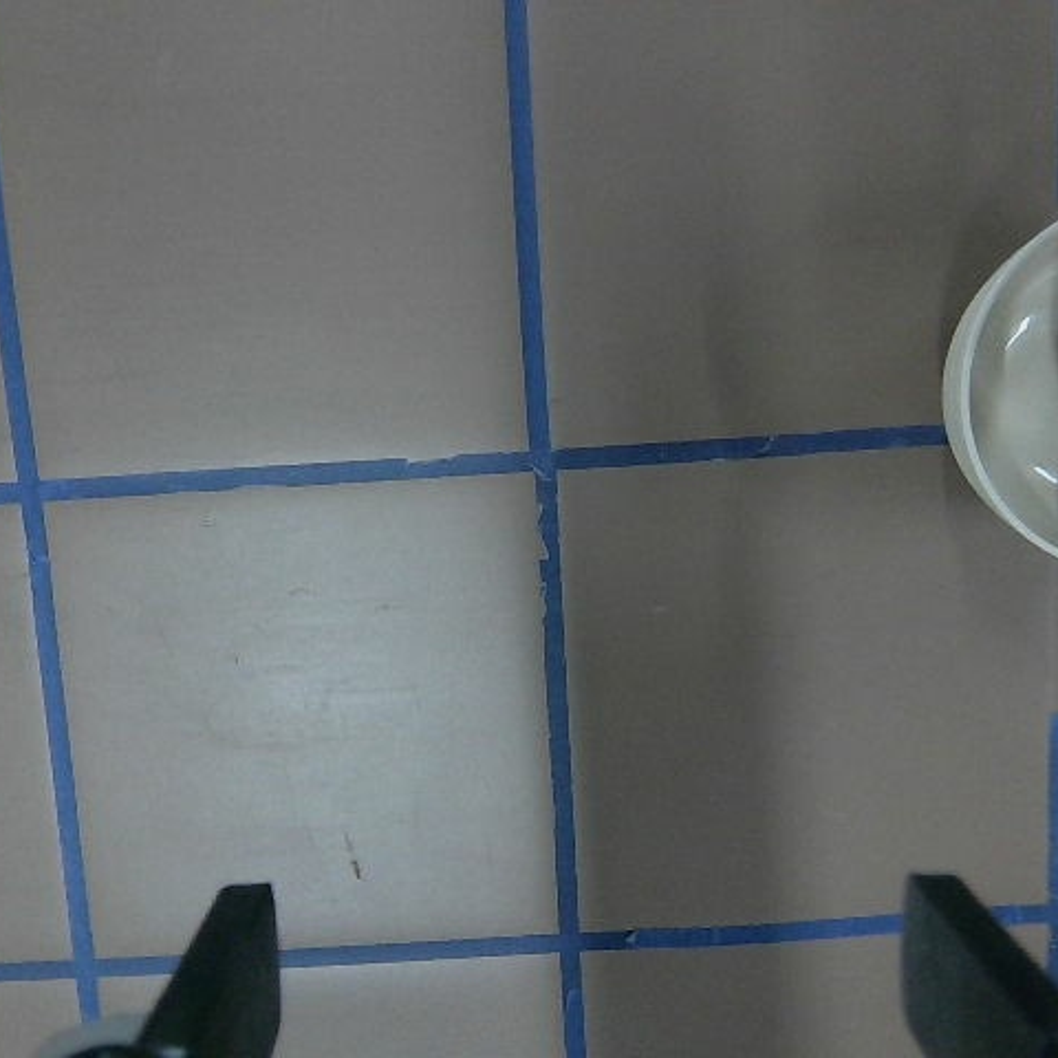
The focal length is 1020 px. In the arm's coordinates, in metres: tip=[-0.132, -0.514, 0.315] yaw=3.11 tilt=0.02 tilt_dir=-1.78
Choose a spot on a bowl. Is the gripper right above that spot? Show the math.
Bowl: at (1010, 380)
Going straight down, the gripper lands at: (533, 592)
Error right in the picture ≈ 0.220 m
Error up in the picture ≈ 0.095 m
Picture right, in the arm's axes = (cos(yaw), sin(yaw)) = (cos(3.11), sin(3.11)) = (-1.000, 0.032)
Picture up, in the arm's axes = (-sin(yaw), cos(yaw)) = (-0.032, -1.000)
Move = error right × picture right + error up × picture up = 0.220 × (-1.000, 0.032) + 0.095 × (-0.032, -1.000) = (-0.223, -0.088) m
Target = tip + move = (-0.132, -0.514) + (-0.223, -0.088) = (-0.355, -0.602) m
Distance to move = √((-0.223)² + (-0.088)²) = 0.240 m
Lined up (within 0.02 m)? 0.240 ≥ 0.02, so no
